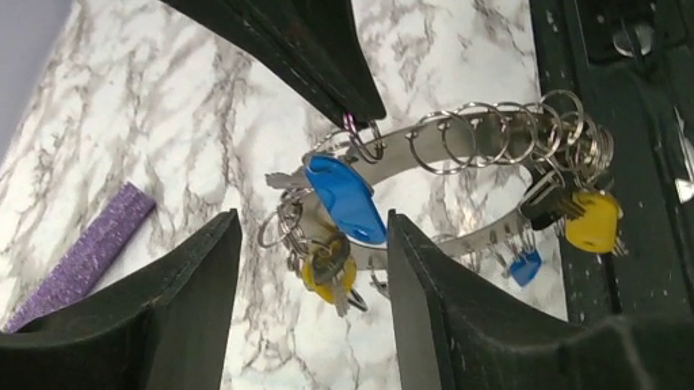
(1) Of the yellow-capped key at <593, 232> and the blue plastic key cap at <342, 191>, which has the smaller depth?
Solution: The blue plastic key cap
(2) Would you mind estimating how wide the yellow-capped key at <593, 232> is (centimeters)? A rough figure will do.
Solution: 2cm
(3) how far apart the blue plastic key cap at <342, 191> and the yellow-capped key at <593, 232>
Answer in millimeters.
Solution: 111mm
